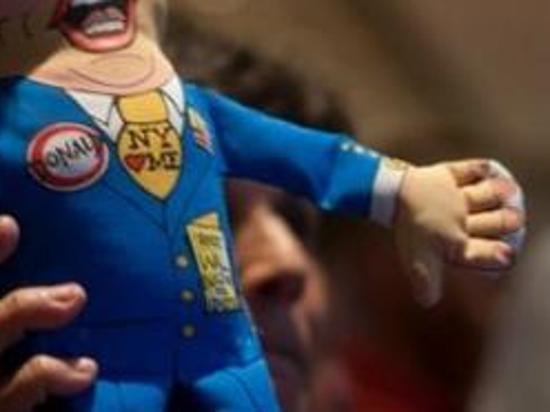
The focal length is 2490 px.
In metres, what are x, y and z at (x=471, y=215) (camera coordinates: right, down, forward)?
(0.12, 0.01, 1.47)

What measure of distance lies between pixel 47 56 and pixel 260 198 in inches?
18.4

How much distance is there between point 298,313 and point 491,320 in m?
1.98

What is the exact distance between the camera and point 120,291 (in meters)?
1.41

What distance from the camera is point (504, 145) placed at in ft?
49.6

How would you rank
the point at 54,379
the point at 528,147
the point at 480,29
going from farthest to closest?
the point at 528,147
the point at 480,29
the point at 54,379

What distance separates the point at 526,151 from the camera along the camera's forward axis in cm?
1545

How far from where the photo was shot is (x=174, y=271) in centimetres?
142

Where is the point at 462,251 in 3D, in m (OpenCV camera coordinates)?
(0.11, 0.03, 1.45)

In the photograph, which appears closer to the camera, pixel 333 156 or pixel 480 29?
pixel 333 156

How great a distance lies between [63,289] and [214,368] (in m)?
0.11

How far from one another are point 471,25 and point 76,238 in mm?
10857

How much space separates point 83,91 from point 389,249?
225cm

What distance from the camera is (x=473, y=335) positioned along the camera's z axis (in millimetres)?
3677

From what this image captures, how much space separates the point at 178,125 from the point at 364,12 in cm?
1031

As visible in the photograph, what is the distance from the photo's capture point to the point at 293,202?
1.95 m

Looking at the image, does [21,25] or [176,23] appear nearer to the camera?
[21,25]

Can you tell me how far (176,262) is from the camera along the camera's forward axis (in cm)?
142

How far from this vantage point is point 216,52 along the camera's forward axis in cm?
193

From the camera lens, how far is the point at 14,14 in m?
1.45

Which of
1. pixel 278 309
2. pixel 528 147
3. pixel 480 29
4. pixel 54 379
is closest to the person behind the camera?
pixel 54 379

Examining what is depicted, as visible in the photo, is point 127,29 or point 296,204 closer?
point 127,29

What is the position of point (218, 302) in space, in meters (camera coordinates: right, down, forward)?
(-0.03, 0.06, 1.44)
